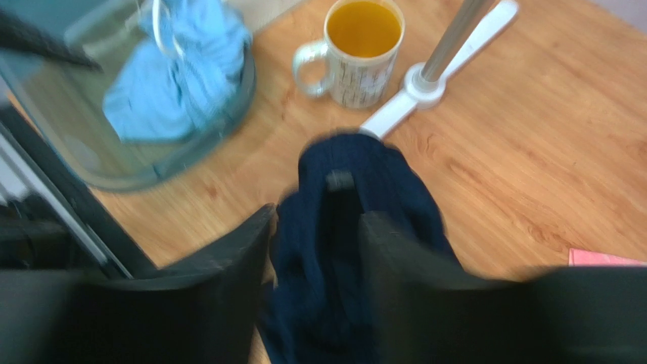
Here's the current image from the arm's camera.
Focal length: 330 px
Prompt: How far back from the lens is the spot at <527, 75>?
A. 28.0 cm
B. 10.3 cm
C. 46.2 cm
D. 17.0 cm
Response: C

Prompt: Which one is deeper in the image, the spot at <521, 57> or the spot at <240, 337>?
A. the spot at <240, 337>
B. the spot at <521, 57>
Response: B

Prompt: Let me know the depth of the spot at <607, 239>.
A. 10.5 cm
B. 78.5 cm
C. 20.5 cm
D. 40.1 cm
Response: D

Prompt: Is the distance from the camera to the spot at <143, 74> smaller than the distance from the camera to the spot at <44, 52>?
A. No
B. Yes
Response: A

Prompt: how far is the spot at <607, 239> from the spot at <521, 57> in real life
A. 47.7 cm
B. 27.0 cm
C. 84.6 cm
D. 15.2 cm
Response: B

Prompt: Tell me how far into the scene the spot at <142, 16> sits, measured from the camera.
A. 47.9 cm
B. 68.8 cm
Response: A

